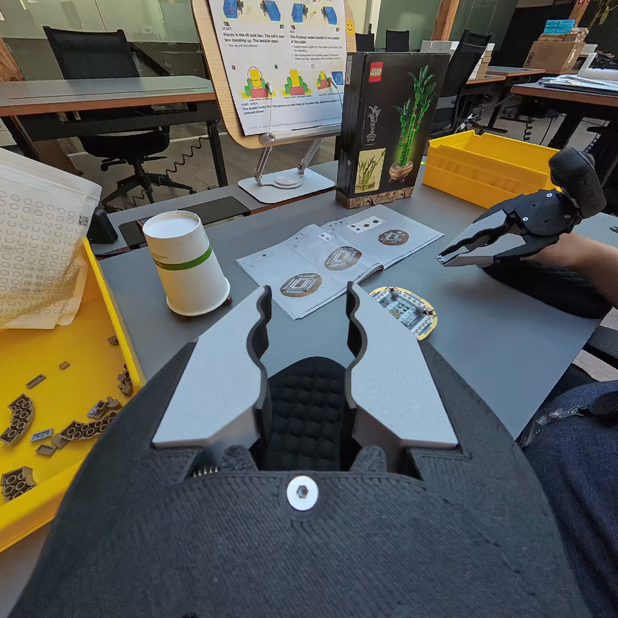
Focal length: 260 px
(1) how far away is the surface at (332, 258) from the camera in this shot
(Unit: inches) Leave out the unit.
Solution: 18.2
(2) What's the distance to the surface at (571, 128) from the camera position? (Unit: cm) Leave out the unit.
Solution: 133.9
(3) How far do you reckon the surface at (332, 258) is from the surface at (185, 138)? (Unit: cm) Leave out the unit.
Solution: 417.2
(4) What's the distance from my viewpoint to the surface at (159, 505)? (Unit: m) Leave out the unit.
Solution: 0.049
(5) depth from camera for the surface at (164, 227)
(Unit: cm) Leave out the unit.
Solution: 30.0
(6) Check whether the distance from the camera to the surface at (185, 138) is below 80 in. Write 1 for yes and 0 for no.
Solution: 0
